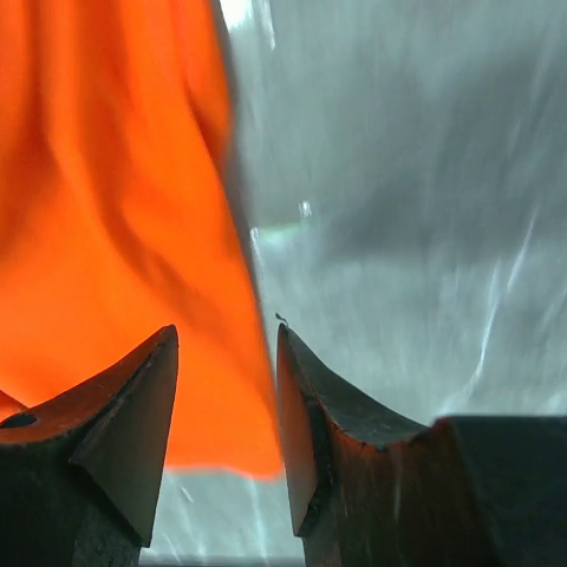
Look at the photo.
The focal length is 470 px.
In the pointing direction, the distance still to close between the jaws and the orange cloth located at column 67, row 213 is 6.0 cm.
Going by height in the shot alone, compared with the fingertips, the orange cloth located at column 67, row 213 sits higher.
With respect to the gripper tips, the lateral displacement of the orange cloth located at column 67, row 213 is 6.6 cm left.
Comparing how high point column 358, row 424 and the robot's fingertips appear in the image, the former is lower.
